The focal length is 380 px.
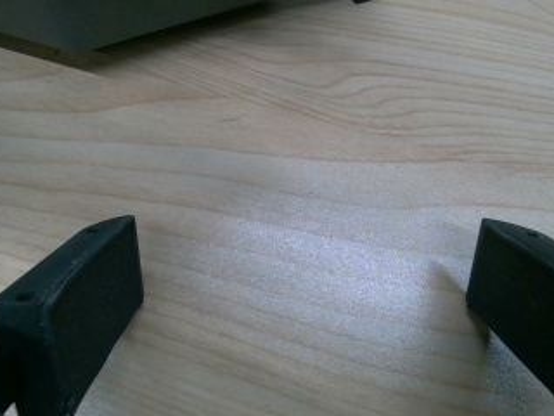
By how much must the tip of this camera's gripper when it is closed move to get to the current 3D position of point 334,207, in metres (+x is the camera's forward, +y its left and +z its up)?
(-0.035, -0.005, 0.007)

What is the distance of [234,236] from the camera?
0.07 metres

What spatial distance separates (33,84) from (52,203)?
0.03m

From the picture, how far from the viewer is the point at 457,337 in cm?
6.5

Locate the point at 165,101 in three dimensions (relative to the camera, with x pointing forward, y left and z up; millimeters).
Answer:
(88, 26, 25)

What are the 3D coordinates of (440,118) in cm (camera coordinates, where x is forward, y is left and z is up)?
(8.8, -3.8, 2.1)

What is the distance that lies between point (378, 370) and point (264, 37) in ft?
0.27

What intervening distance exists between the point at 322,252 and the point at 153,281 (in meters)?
0.03

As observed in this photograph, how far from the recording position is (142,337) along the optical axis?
61mm

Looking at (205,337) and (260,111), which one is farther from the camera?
(260,111)

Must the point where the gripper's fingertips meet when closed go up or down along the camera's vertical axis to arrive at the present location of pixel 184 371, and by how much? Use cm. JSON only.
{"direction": "down", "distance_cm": 2.1}

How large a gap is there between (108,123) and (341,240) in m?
0.06

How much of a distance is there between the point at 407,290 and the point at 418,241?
0.01m

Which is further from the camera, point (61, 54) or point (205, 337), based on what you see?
point (61, 54)

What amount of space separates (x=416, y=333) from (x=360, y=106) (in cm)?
5.2

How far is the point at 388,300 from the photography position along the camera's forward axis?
69mm

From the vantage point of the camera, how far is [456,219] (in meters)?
0.08

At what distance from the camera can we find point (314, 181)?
3.15 inches

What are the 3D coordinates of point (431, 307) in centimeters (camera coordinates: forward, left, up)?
(6.9, -2.8, -1.8)

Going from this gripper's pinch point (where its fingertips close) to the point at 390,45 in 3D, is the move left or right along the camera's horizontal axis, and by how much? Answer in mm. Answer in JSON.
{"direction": "right", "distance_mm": 23}

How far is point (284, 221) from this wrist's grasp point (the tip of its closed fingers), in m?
0.04

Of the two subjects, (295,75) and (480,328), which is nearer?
(480,328)

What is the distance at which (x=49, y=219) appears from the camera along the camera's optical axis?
0.07 m

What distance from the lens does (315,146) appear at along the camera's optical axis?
0.276 ft

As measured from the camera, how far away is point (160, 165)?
0.264 feet
